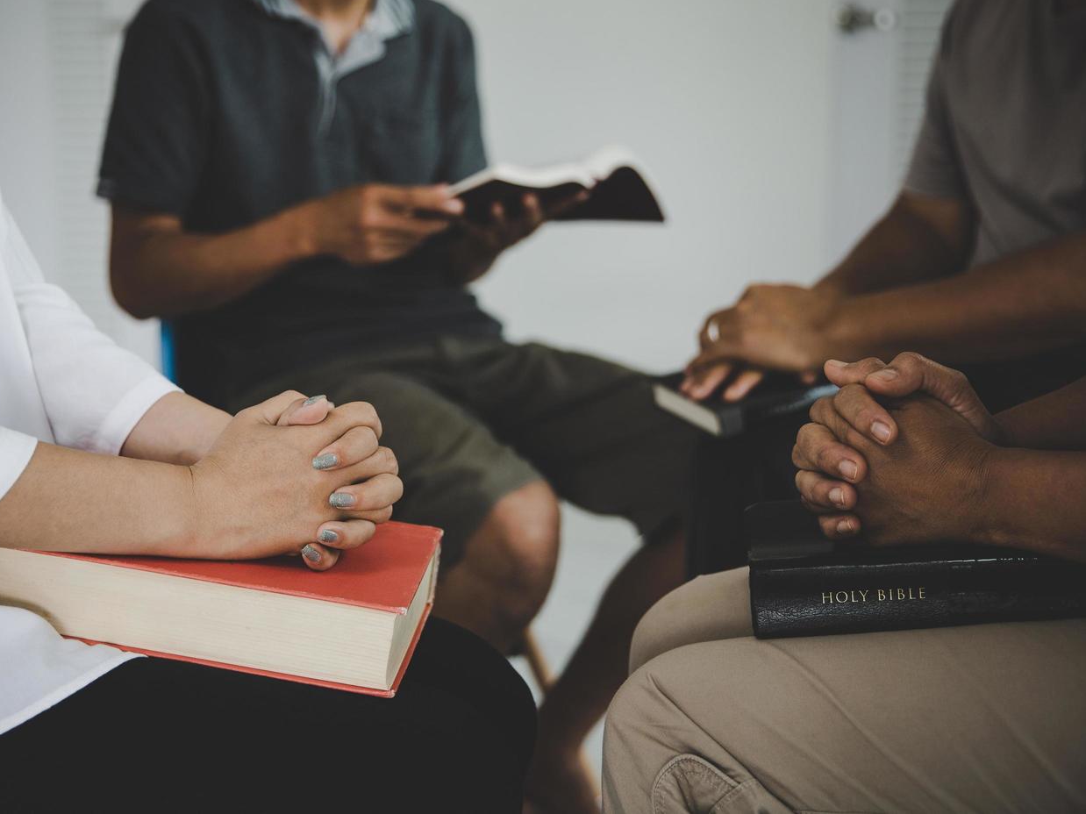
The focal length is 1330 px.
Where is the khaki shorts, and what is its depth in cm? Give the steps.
Position in the image: (514, 430)
Opposite edges: (243, 399), (688, 465)
Size in the image = sqrt((688 - 243)**2 + (465 - 399)**2) = 450 px
True size ~ 40.6 cm
Distance from the camera = focal length * true size / size in the image = 1330 * 40.6 / 450 = 120.0 cm
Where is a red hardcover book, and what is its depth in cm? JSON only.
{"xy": [241, 607], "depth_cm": 65.3}
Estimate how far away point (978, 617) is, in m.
0.68
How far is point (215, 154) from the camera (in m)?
1.22
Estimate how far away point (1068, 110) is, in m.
1.03
